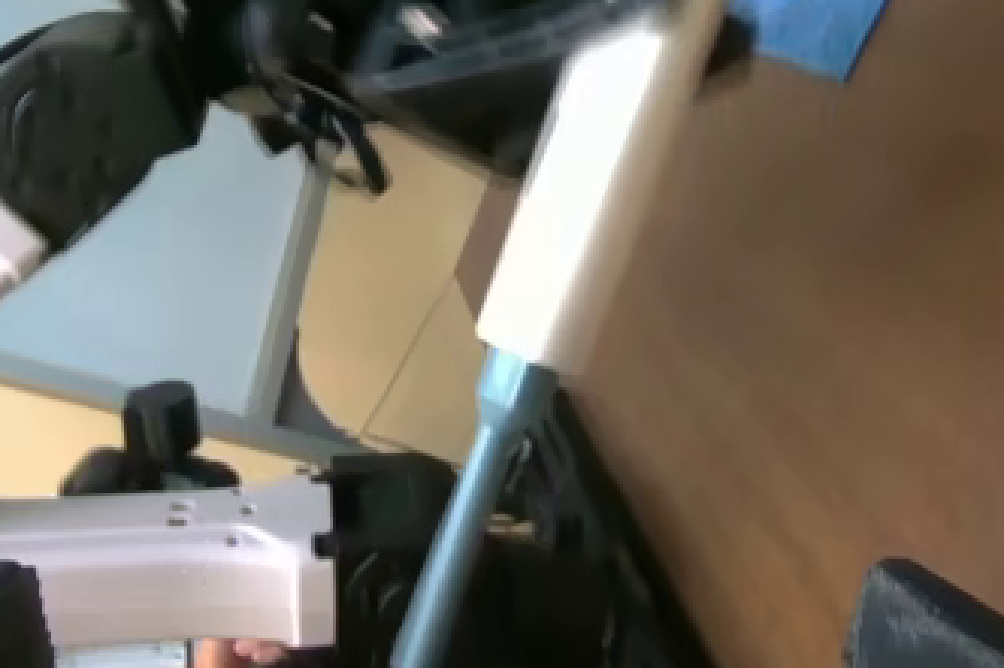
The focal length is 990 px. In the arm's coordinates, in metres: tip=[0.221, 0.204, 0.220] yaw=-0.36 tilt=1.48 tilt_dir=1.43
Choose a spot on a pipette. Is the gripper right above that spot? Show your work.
Pipette: pixel (588, 173)
Spot straight below the gripper: right of the picture
Offset right in the picture ≈ -0.026 m
Offset up in the picture ≈ 0.129 m
Picture right, in the arm's axes = (cos(yaw), sin(yaw)) = (cos(-0.36), sin(-0.36)) = (0.936, -0.352)
Picture up, in the arm's axes = (-sin(yaw), cos(yaw)) = (0.352, 0.936)
Move = offset right × picture right + offset up × picture up = -0.026 × (0.936, -0.352) + 0.129 × (0.352, 0.936) = (0.021, 0.130) m
Target = tip + move = (0.221, 0.204) + (0.021, 0.130) = (0.242, 0.334) m
Length of the move = √(0.021² + 0.130²) = 0.132 m
Lined up (within 0.02 m)? 0.132 ≥ 0.02, so no
